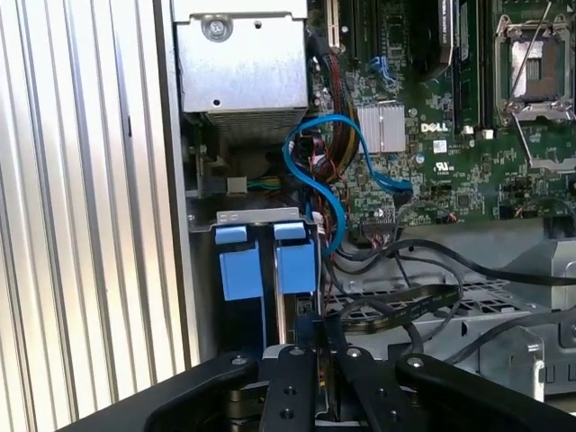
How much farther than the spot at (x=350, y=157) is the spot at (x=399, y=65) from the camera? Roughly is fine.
6 centimetres
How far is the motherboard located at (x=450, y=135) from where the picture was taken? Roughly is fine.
34 centimetres
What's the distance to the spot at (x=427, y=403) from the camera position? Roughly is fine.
9 centimetres
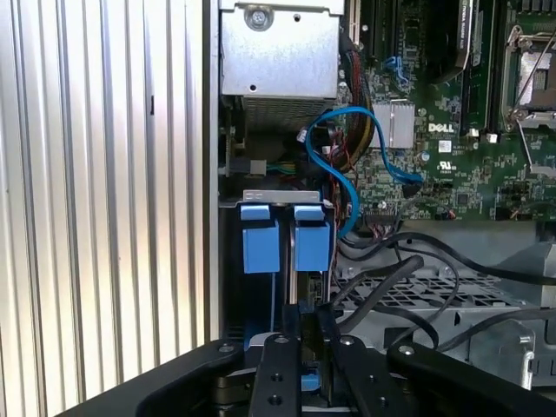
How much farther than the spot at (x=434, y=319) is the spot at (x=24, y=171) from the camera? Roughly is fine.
5 centimetres
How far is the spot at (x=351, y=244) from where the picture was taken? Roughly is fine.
34 centimetres
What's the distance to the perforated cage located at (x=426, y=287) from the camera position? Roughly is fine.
33 centimetres
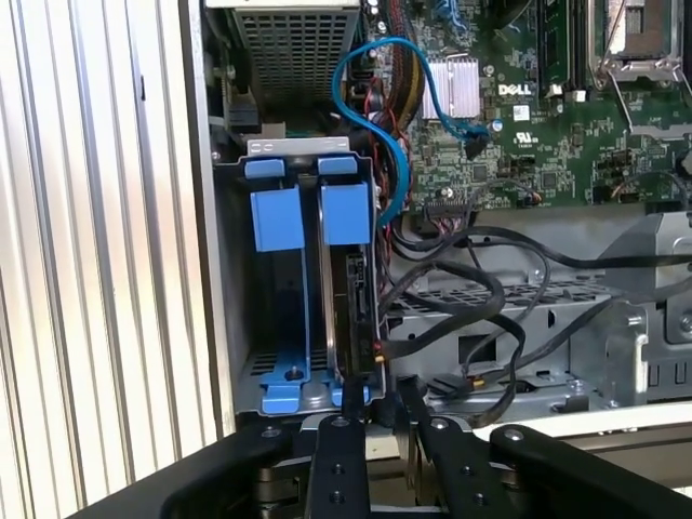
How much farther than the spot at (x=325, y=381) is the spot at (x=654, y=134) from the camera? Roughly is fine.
10 centimetres
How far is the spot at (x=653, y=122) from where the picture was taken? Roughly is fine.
35 centimetres
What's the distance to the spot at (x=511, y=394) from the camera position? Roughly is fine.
19 centimetres
